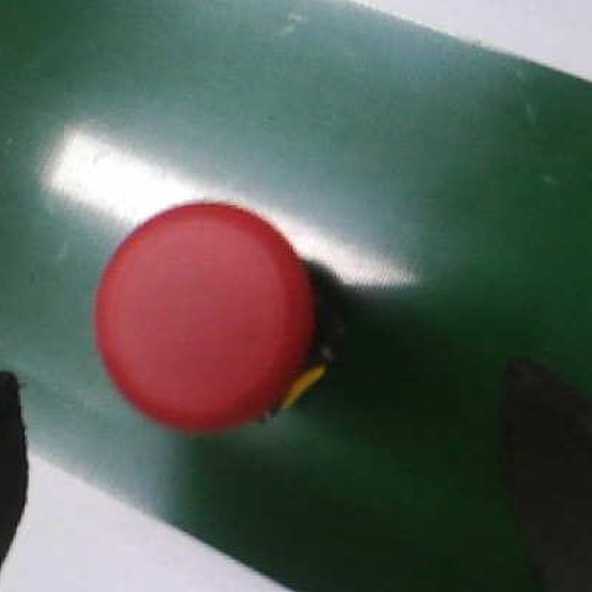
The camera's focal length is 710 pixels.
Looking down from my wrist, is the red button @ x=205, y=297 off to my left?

yes

